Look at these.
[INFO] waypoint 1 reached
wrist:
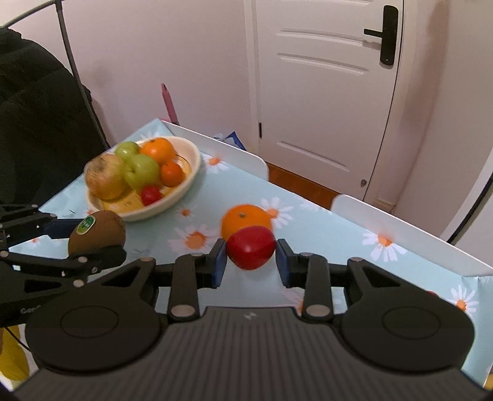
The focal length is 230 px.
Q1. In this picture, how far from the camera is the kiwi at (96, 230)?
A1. Approx. 6.1 inches

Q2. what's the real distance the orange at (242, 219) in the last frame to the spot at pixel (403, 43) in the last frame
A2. Approx. 39.1 inches

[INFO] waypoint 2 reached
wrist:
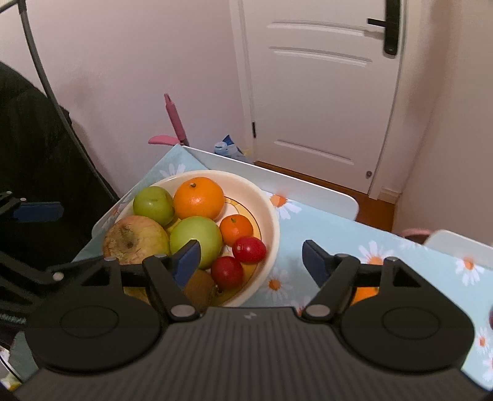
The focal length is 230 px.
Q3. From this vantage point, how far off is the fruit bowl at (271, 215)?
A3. Approx. 9.7 inches

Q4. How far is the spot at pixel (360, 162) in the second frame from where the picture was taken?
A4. Approx. 45.8 inches

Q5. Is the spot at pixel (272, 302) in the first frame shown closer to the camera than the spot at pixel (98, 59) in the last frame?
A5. Yes

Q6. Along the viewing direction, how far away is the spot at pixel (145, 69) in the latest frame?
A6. Approx. 27.4 inches

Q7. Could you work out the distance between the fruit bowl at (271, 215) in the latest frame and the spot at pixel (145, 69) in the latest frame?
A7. Approx. 29.8 inches

